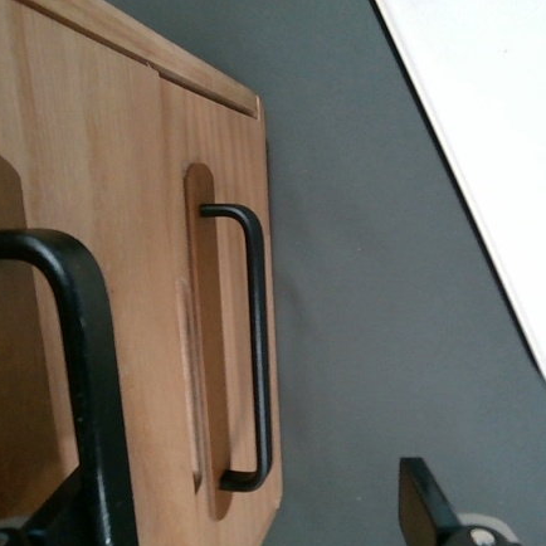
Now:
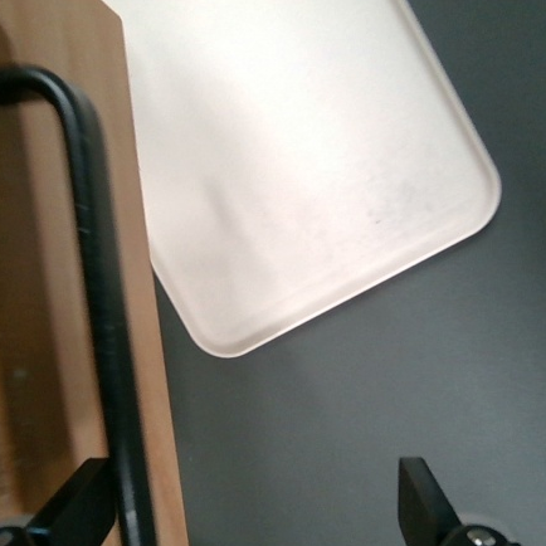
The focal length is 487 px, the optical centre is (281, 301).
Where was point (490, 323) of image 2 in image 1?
out of view
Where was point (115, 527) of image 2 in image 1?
on the gripper
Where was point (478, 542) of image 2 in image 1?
on the gripper
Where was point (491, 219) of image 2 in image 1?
out of view
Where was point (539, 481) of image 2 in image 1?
out of view
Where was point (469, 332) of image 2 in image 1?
out of view
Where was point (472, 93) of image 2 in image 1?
out of view
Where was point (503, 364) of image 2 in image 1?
out of view
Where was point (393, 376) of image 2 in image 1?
out of view
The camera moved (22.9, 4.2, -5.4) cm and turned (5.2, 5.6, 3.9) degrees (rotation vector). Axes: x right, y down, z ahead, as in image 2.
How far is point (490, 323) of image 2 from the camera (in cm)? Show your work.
Match in image 1: out of view, so can't triangulate
Depth ≈ 38.2 cm
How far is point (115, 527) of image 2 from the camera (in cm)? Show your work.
Match in image 1: it moves with the camera, so can't triangulate
Depth ≈ 14.1 cm
